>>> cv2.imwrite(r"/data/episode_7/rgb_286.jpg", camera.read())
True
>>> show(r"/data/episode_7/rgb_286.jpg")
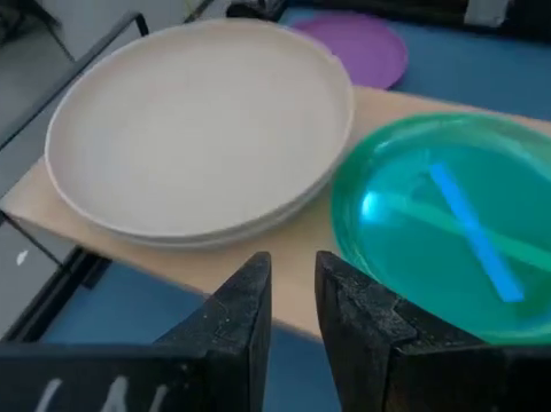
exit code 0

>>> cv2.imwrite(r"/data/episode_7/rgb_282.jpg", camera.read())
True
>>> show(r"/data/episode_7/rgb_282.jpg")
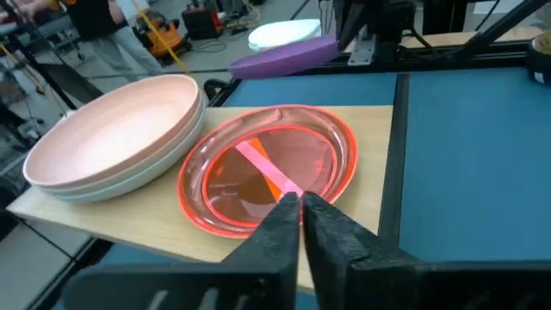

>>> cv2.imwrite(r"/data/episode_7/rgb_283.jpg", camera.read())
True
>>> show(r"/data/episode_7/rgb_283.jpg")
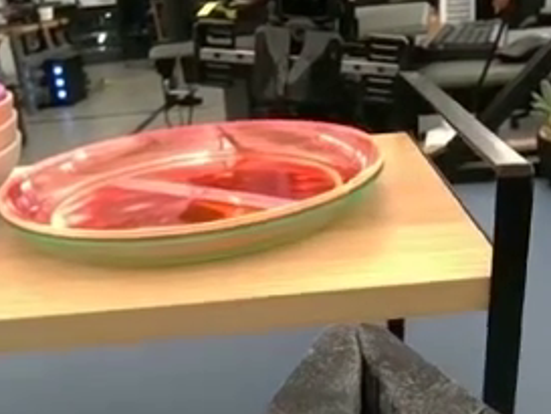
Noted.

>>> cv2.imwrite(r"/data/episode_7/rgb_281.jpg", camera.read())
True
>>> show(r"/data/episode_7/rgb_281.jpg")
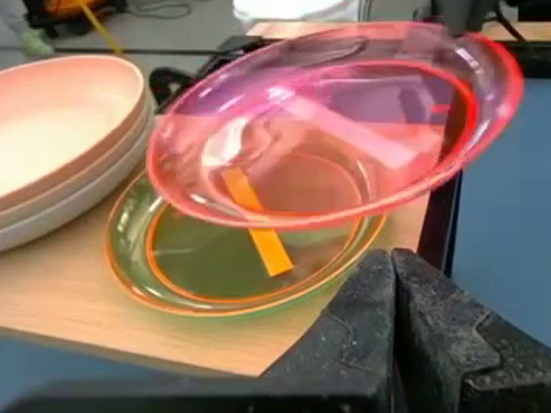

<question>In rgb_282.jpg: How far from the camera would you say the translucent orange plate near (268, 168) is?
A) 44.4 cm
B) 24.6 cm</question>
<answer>B</answer>
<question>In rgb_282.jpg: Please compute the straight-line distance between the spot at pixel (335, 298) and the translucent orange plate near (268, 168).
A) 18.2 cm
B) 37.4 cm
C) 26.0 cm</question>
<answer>A</answer>
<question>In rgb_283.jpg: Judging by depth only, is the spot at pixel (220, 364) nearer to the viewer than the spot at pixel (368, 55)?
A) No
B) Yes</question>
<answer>B</answer>
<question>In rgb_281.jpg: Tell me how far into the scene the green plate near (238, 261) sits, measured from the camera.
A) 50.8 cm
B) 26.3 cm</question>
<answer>B</answer>
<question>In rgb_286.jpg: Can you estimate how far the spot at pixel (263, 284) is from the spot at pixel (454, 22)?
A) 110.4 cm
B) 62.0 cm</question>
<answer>B</answer>
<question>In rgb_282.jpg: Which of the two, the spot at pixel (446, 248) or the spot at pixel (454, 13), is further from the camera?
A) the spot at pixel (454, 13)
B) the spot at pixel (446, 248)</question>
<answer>A</answer>
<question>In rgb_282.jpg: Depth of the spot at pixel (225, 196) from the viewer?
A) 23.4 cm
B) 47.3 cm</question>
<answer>A</answer>
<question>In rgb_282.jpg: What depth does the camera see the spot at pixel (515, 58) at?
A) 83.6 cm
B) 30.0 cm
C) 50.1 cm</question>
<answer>C</answer>
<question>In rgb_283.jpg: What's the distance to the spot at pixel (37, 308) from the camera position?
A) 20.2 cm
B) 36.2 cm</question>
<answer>A</answer>
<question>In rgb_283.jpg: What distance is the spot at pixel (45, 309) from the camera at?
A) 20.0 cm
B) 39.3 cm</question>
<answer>A</answer>
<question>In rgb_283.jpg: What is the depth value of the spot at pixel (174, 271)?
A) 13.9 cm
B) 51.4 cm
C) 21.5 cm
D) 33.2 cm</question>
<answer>C</answer>
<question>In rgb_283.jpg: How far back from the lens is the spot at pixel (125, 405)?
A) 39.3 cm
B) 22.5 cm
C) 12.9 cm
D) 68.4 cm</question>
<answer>A</answer>
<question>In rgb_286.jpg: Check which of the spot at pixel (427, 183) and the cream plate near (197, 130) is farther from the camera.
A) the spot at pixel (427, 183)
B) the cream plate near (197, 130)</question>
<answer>B</answer>
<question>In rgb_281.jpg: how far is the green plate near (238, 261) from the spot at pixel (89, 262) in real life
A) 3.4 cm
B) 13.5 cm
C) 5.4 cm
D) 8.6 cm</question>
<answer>D</answer>
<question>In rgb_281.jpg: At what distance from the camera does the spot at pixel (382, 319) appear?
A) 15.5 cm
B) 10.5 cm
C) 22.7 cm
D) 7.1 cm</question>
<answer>D</answer>
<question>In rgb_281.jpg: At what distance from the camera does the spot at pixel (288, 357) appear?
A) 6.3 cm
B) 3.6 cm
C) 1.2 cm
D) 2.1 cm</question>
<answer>A</answer>
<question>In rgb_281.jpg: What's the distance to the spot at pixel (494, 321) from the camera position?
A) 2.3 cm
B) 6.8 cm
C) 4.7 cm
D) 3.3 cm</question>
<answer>B</answer>
